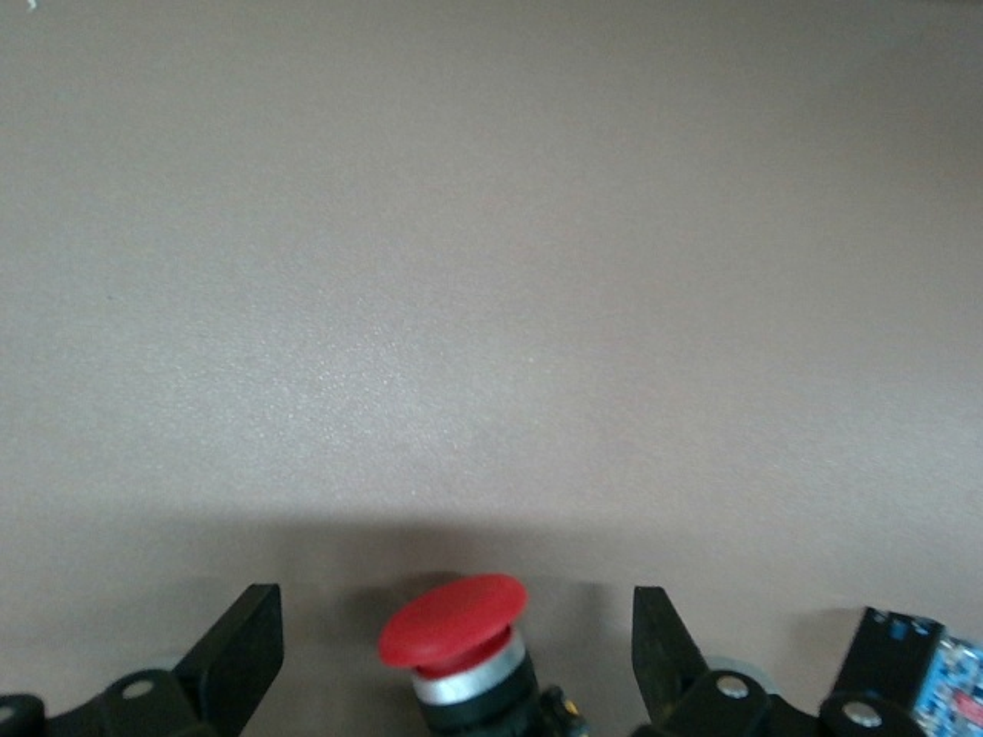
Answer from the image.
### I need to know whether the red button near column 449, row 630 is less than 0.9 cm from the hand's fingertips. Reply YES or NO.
NO

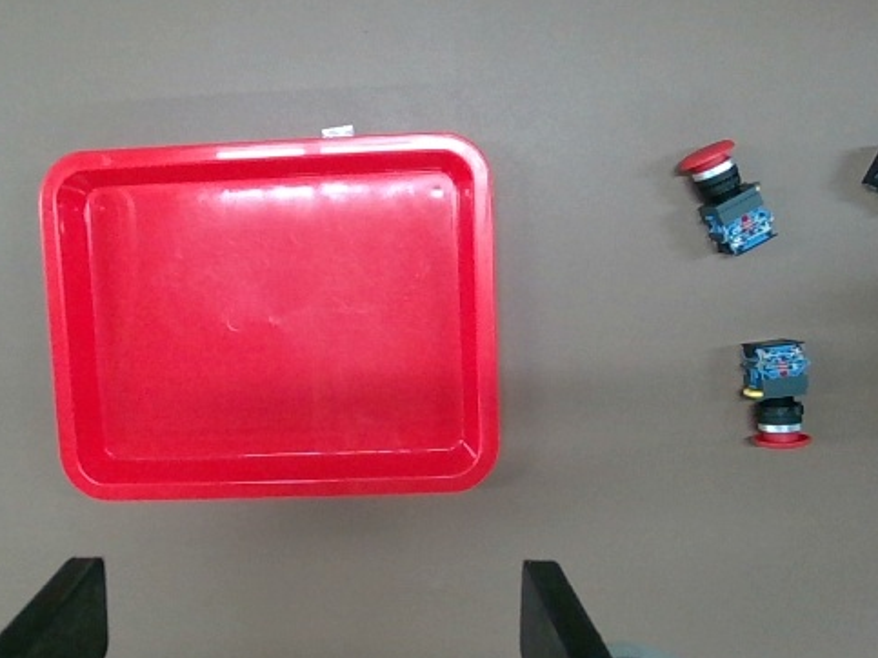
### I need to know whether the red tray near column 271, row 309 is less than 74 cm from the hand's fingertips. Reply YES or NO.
YES

